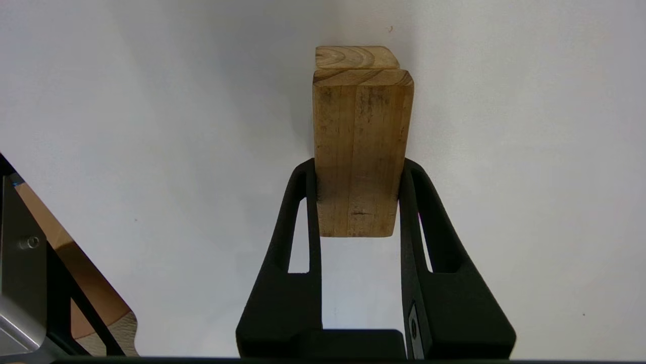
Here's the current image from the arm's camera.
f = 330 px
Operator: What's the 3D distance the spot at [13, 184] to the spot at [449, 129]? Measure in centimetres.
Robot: 27.8 cm
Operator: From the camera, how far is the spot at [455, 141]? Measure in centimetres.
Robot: 15.4 cm
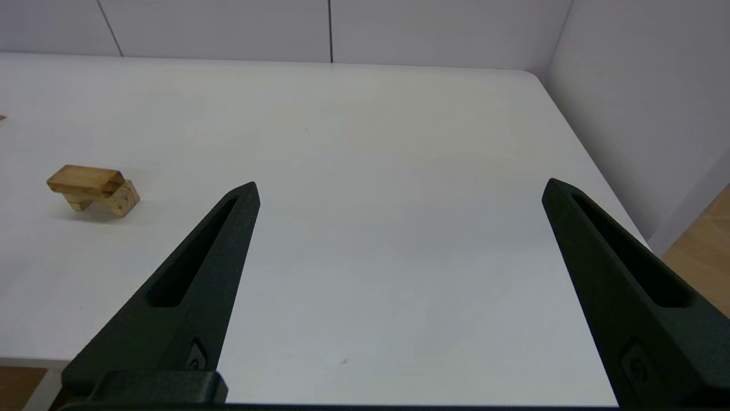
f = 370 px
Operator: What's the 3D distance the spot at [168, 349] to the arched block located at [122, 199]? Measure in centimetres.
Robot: 37.1 cm
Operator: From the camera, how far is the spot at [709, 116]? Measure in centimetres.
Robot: 34.6 cm
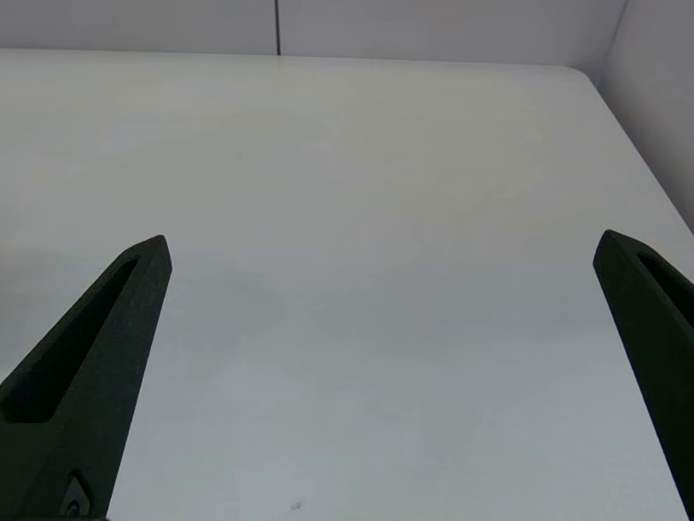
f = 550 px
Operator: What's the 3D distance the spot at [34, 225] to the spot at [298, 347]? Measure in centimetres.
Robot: 24.3 cm
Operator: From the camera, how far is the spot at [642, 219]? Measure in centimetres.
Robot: 45.4 cm
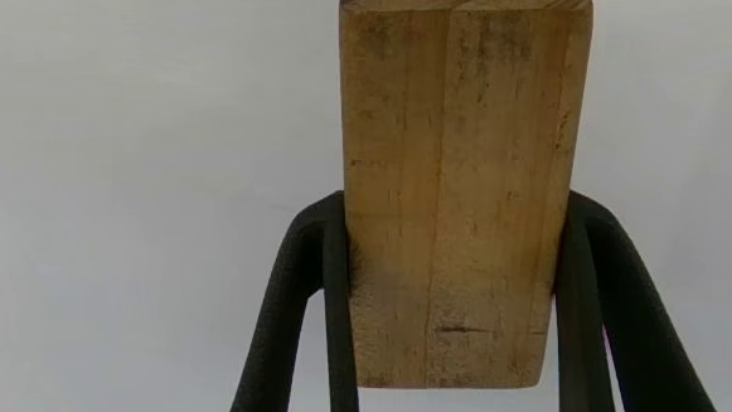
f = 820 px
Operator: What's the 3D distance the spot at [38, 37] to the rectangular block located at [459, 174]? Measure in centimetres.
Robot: 18.3 cm
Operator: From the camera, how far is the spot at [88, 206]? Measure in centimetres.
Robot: 27.0 cm
